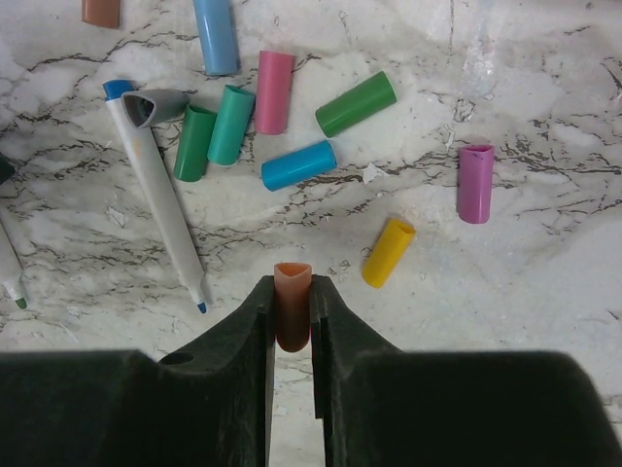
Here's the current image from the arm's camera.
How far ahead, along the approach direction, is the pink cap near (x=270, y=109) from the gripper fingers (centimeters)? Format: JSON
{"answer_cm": 5.0}

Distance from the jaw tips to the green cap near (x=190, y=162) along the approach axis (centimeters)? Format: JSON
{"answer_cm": 4.5}

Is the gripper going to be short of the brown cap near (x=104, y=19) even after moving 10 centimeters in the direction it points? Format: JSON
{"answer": false}

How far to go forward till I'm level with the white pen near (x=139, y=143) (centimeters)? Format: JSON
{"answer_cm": 5.2}

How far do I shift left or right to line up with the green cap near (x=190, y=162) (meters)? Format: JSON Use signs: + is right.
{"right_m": -0.043}

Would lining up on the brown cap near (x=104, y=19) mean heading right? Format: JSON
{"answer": false}

